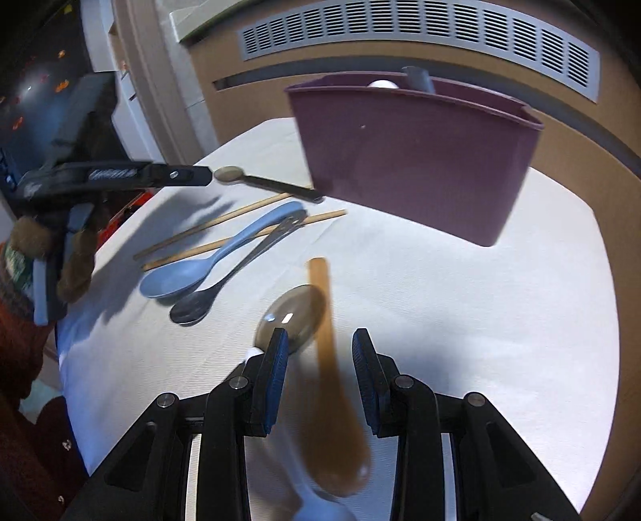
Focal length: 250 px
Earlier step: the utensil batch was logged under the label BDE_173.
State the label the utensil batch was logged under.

BDE_173

Depth check: which is nearer the camera, the black-handled spoon at pixel (264,181) or the metal spoon bowl at pixel (294,316)? Reply in plain English.

Between the metal spoon bowl at pixel (294,316) and the black-handled spoon at pixel (264,181), the nearer to the camera turns out to be the metal spoon bowl.

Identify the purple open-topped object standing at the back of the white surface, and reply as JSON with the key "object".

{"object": "plastic bin"}

closer to camera: the light blue spoon at pixel (210,261) or the maroon utensil holder at pixel (412,155)? Reply in plain English.

Out of the light blue spoon at pixel (210,261) and the maroon utensil holder at pixel (412,155), closest to the camera is the maroon utensil holder.

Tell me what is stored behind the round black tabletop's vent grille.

The tabletop is white rather than black, and the grille is on the wall behind it, with nothing visible stored behind the slots.

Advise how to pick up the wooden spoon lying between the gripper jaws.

Grip it across its narrow handle.

